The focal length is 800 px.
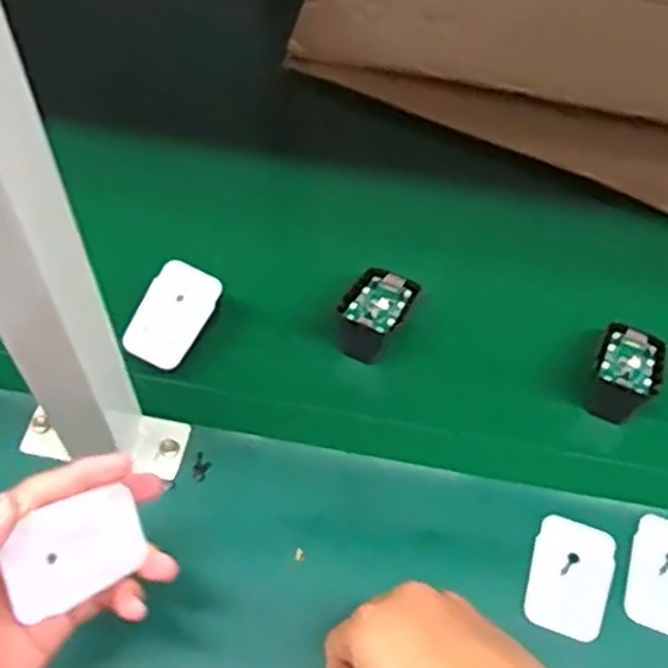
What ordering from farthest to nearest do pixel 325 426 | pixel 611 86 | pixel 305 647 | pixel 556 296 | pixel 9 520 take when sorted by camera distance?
pixel 611 86
pixel 556 296
pixel 325 426
pixel 305 647
pixel 9 520

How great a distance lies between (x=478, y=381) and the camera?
554mm

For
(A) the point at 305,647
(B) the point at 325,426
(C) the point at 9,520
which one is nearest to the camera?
(C) the point at 9,520

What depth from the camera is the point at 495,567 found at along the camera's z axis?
458 millimetres

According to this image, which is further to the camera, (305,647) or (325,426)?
(325,426)

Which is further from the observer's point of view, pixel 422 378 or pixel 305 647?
pixel 422 378

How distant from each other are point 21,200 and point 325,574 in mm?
260

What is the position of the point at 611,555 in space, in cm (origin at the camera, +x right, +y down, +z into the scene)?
(16.3, 13.1, 46.4)

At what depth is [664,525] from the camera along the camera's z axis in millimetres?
476

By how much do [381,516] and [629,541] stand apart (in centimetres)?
14.7

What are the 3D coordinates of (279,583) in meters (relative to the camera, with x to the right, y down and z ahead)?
(-0.031, 0.144, 0.450)

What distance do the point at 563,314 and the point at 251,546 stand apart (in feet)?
0.938

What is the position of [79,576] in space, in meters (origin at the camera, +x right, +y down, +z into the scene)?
(-0.113, 0.108, 0.349)

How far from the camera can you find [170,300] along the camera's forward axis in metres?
0.525

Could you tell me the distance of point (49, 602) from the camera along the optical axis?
1.103 ft

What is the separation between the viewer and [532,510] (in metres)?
0.479

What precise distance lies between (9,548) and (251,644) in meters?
0.160

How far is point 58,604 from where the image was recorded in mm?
339

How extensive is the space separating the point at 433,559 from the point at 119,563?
18.6cm

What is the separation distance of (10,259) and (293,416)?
0.232 metres

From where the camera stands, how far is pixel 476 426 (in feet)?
1.758

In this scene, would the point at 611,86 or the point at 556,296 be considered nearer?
the point at 556,296

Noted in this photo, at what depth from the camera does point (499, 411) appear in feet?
1.777
